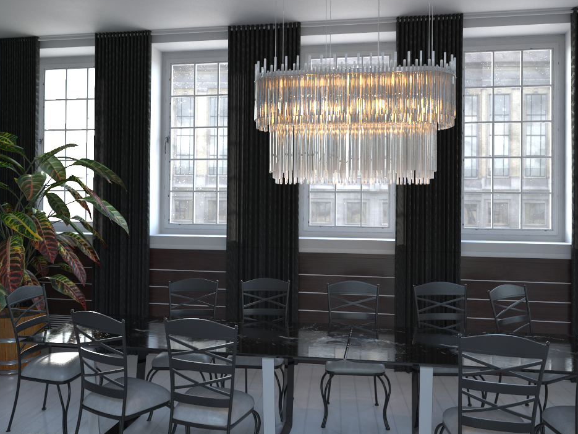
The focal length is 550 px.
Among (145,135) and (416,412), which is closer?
(416,412)

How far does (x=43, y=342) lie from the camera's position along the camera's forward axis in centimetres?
337

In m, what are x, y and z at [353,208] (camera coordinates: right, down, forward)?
(0.66, -0.08, 5.62)

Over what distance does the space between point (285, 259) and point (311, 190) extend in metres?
0.81

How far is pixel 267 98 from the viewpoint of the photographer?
11.0ft

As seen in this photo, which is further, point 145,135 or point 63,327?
point 145,135

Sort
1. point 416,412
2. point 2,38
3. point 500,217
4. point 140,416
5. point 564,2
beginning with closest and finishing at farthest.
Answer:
1. point 416,412
2. point 140,416
3. point 564,2
4. point 500,217
5. point 2,38

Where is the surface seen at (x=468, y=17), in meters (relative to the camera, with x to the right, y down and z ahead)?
(1.65, -1.83, 4.95)

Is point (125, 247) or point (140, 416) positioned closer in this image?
point (140, 416)

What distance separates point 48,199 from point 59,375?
2.36m

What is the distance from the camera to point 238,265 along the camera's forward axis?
5433mm

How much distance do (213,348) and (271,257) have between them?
254 centimetres

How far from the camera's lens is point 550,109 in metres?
5.25

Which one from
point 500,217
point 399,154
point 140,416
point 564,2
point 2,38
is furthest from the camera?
point 2,38

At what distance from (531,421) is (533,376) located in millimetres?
1230

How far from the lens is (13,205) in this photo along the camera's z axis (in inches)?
216

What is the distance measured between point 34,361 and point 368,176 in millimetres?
2596

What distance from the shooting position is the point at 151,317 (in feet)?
13.4

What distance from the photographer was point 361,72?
323 cm

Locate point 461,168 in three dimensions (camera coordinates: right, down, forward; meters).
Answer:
(1.58, -0.44, 5.00)

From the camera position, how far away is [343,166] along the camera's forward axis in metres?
3.33

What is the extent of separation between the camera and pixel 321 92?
3277mm

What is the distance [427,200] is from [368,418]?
203 cm
